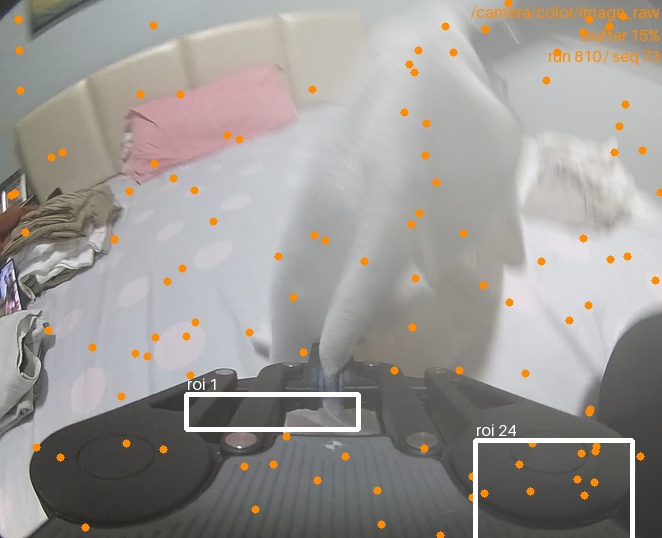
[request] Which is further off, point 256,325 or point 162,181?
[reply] Point 162,181
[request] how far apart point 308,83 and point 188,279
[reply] 1294 mm
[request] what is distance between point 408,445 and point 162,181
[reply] 1027 mm
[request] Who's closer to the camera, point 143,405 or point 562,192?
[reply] Point 143,405
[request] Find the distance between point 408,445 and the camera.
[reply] 57 mm
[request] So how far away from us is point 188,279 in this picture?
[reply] 420 mm
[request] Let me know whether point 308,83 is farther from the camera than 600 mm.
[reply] Yes
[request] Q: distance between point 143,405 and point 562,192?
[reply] 591 mm
